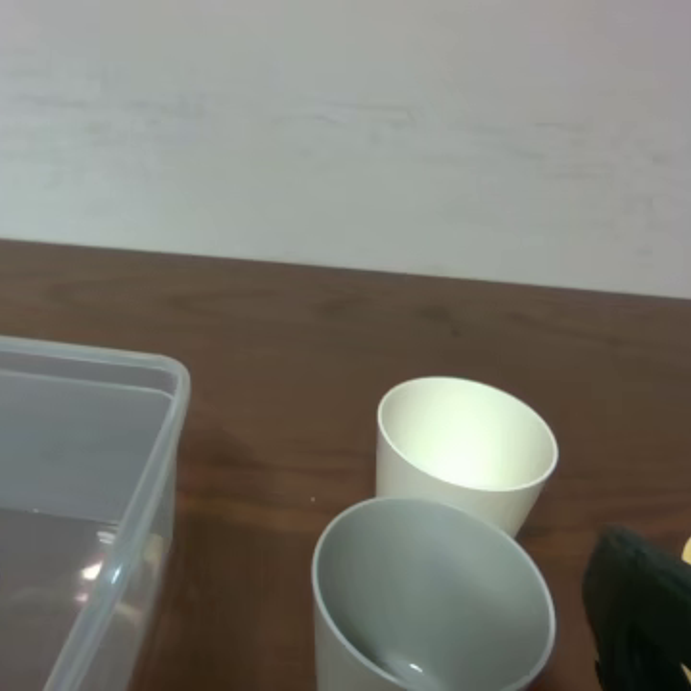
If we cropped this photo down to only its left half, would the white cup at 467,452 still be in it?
no
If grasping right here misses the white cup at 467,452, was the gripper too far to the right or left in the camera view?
left
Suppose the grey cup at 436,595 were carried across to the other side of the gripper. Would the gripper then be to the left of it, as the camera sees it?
no
